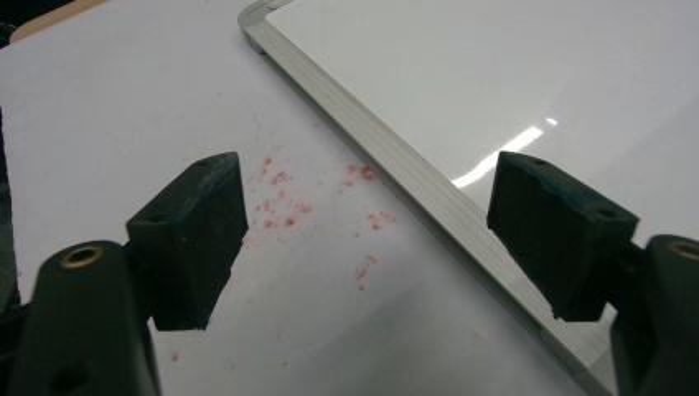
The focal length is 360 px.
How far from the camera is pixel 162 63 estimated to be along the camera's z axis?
0.25 m

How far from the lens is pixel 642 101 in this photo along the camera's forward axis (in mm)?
160

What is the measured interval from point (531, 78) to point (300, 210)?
0.13 m

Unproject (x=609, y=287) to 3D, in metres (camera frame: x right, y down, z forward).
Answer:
(0.055, 0.019, 0.074)

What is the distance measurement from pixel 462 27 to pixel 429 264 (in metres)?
0.15

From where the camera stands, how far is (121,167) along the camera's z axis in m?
0.20

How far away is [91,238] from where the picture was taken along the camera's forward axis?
0.568ft

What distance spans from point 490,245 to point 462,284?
0.060 feet

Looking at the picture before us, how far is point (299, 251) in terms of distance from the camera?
15.2 cm

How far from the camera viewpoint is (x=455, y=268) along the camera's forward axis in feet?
0.45

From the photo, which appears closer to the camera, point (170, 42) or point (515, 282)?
point (515, 282)

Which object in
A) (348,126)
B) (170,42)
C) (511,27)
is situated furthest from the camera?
(170,42)

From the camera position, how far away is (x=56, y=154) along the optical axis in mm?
212

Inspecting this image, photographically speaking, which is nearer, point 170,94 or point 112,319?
point 112,319

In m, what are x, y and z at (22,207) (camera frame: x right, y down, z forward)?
(-0.178, 0.005, 0.193)

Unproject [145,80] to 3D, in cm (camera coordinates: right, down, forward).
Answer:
(-13.7, -8.0, 24.1)

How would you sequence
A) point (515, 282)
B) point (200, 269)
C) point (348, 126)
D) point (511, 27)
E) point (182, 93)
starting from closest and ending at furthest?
1. point (200, 269)
2. point (515, 282)
3. point (348, 126)
4. point (511, 27)
5. point (182, 93)

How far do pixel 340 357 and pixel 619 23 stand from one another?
216 millimetres

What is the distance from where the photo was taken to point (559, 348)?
0.11 metres

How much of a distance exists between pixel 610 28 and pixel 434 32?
0.298 ft

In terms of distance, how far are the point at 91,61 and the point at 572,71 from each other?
1.048 feet

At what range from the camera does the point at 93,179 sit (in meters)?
0.20

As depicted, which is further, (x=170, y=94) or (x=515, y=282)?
(x=170, y=94)
